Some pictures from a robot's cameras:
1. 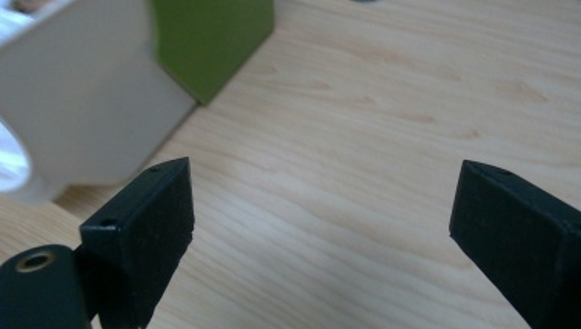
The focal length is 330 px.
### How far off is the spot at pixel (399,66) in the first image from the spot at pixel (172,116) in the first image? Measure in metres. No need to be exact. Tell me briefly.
Best guess: 0.19 m.

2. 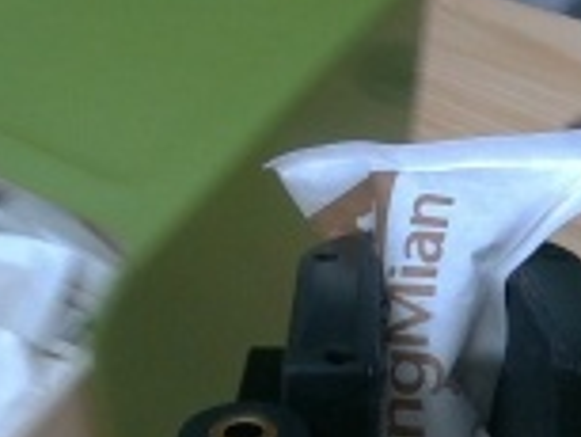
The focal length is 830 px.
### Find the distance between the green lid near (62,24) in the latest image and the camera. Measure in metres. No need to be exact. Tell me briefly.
Estimated at 0.19 m.

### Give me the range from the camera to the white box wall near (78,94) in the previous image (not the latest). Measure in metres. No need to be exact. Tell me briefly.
Roughly 0.16 m.

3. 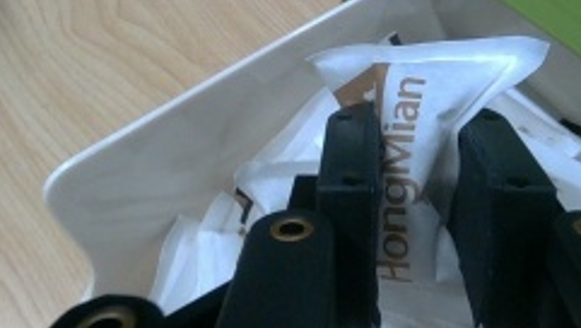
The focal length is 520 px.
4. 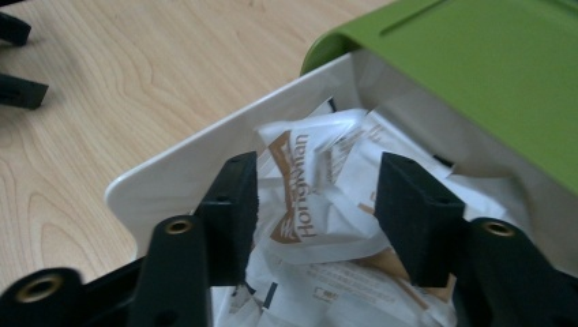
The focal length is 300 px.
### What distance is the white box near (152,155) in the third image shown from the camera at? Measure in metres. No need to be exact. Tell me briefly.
About 0.13 m from the camera.

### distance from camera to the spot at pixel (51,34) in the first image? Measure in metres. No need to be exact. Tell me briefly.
I'd say 0.13 m.

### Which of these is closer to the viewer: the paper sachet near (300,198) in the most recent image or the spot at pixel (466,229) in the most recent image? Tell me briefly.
The spot at pixel (466,229) in the most recent image is closer to the camera.

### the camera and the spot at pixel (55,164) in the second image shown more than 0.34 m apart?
no

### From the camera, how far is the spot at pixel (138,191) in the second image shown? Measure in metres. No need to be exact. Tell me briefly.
I'd say 0.15 m.

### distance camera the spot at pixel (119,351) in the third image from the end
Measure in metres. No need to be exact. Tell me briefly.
I'd say 0.15 m.

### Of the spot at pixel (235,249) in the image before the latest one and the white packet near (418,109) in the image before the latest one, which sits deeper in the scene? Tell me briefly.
The spot at pixel (235,249) in the image before the latest one, I'd say.

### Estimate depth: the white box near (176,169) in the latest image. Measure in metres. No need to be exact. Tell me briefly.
Approximately 0.11 m.

